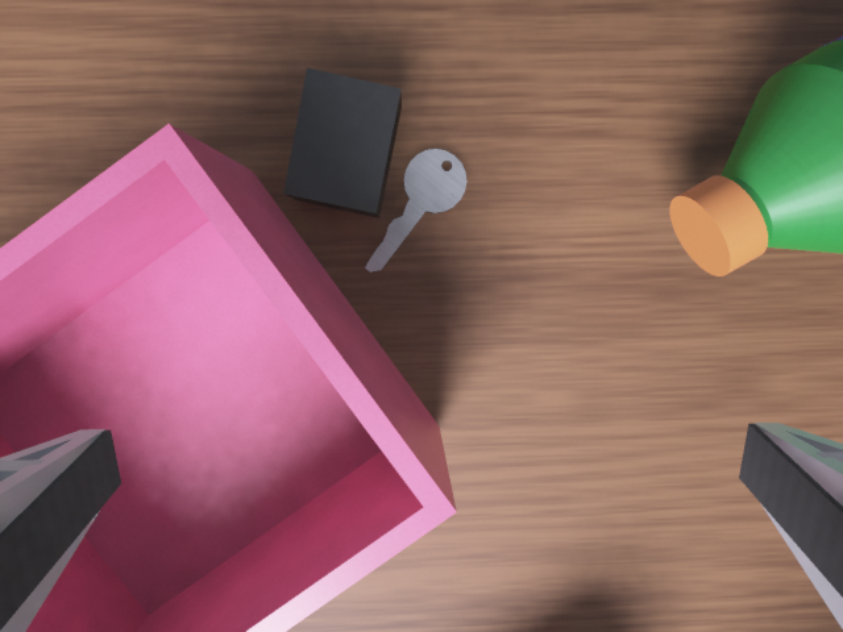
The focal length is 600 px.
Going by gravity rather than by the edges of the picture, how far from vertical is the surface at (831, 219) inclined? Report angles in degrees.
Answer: 45
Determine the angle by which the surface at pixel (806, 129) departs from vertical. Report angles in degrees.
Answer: 39
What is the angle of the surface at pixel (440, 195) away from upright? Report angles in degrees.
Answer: 90
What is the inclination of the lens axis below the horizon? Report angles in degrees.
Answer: 84
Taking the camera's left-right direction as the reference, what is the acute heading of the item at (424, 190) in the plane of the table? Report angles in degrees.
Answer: 61
